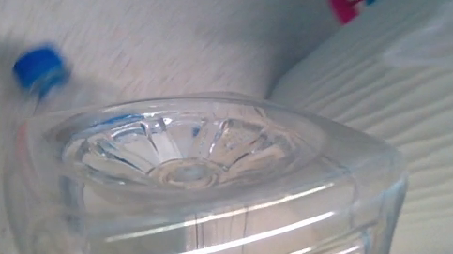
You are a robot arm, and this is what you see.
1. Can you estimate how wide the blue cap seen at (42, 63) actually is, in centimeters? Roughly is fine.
Approximately 3 cm
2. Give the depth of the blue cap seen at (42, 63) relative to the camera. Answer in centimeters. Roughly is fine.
Approximately 21 cm
